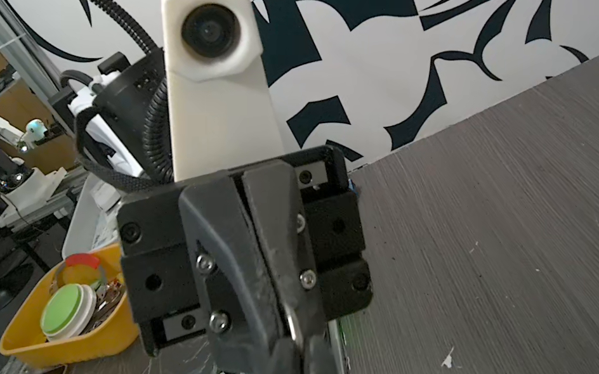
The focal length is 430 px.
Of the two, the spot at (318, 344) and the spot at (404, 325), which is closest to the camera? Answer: The spot at (318, 344).
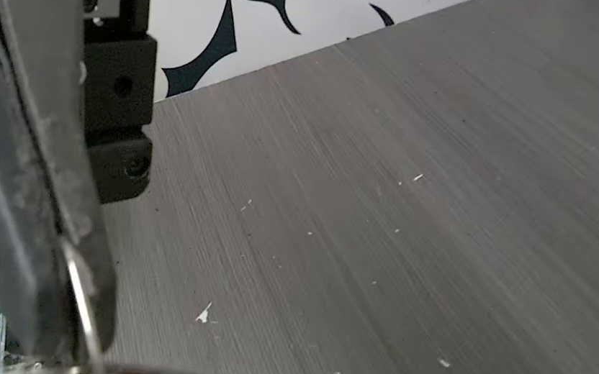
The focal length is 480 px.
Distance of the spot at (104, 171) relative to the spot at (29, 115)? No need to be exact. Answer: Roughly 7cm.
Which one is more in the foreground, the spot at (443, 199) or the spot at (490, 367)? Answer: The spot at (490, 367).
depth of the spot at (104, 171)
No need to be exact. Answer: Roughly 14cm.
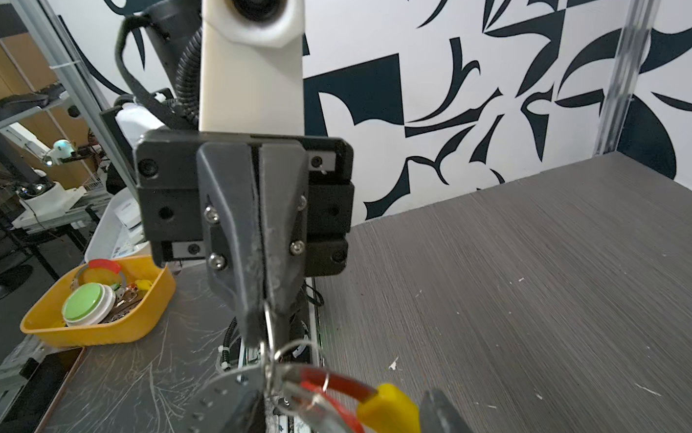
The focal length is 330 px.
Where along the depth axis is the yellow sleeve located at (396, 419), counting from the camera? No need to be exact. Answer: Roughly 11cm.
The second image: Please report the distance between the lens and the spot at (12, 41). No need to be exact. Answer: Roughly 8cm.
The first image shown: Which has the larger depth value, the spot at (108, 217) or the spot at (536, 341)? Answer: The spot at (108, 217).
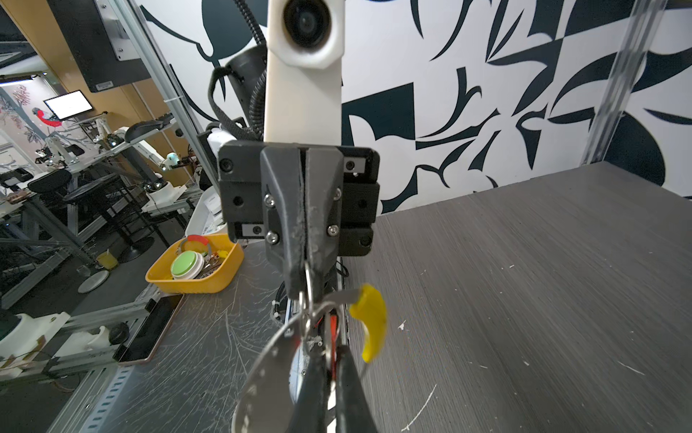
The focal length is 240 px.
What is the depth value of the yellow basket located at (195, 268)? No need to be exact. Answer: Roughly 65cm.
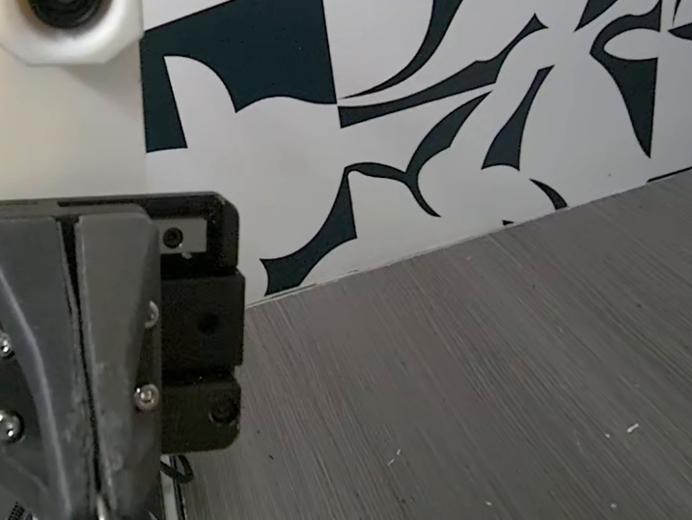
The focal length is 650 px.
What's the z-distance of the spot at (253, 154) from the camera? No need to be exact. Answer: Roughly 72cm.
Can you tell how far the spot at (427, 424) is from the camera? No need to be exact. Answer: Roughly 59cm.
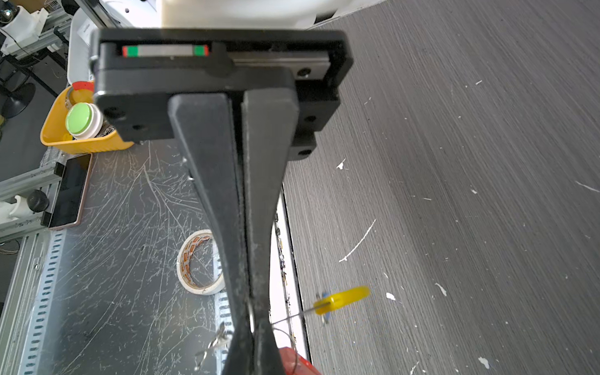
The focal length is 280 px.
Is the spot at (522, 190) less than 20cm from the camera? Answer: No.
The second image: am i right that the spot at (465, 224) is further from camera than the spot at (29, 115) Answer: Yes.
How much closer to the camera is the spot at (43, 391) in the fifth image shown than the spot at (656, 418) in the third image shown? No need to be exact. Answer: 25cm.
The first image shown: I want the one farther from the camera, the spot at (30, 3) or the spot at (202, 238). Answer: The spot at (30, 3).
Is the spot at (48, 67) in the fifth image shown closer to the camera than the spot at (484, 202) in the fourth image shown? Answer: Yes.
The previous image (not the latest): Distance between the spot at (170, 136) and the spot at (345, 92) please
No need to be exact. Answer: Roughly 19cm.
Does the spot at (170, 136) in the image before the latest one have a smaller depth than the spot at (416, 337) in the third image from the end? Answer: No.
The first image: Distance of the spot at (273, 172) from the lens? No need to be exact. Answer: Roughly 17cm.
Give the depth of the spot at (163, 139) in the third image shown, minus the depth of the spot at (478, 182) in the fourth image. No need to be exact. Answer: -59cm.
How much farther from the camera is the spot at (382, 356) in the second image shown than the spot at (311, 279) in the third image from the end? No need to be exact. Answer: 34cm.
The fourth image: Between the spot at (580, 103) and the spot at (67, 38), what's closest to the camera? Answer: The spot at (67, 38).
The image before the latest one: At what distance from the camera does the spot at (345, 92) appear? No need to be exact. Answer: Roughly 72cm.
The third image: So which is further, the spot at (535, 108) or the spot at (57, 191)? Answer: The spot at (57, 191).
